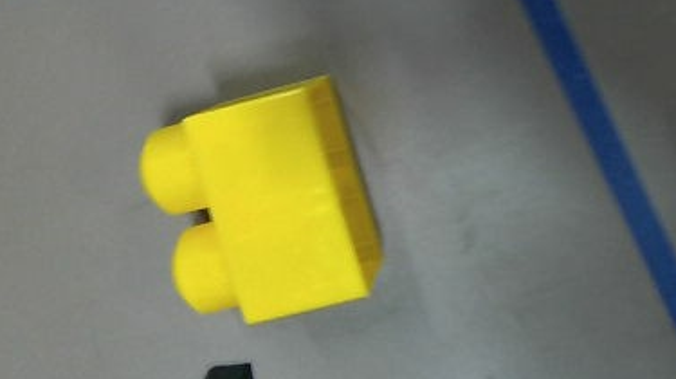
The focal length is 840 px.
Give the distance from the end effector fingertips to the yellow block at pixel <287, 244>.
Close to 97 millimetres.
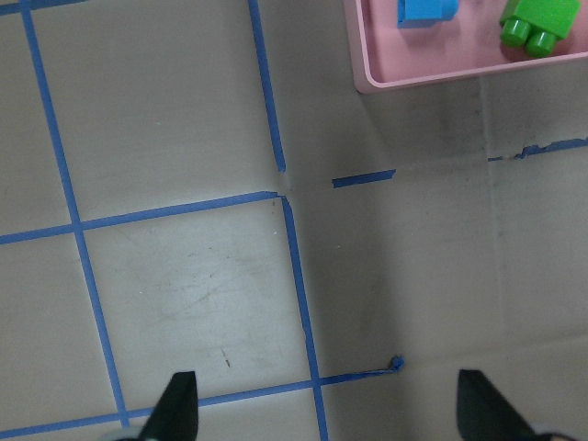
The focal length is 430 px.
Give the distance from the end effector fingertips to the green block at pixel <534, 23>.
Close to 446 millimetres.
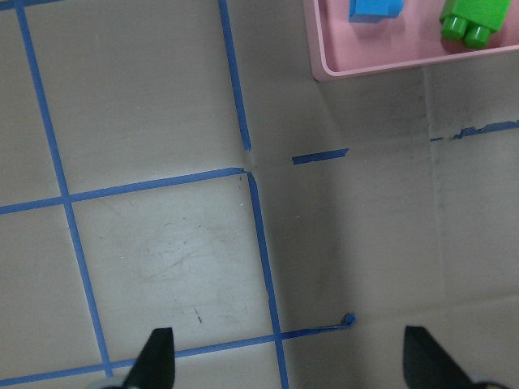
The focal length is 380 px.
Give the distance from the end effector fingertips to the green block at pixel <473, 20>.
Close to 446 millimetres.
